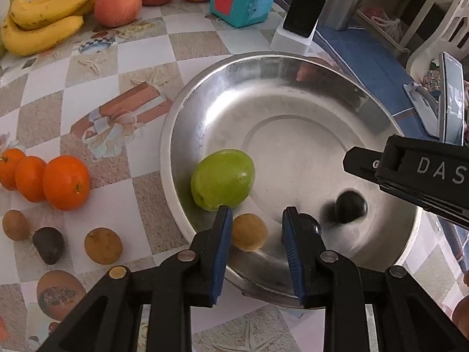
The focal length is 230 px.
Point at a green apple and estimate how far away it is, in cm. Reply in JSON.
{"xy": [222, 178], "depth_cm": 14.3}
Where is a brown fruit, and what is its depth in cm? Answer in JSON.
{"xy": [103, 247], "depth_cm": 11.1}
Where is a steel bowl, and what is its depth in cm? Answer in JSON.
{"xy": [283, 108], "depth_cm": 23.1}
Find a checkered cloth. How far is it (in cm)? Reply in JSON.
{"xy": [235, 328], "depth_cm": 12.2}
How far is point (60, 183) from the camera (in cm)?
11.2
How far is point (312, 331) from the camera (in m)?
0.129
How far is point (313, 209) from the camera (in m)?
0.183
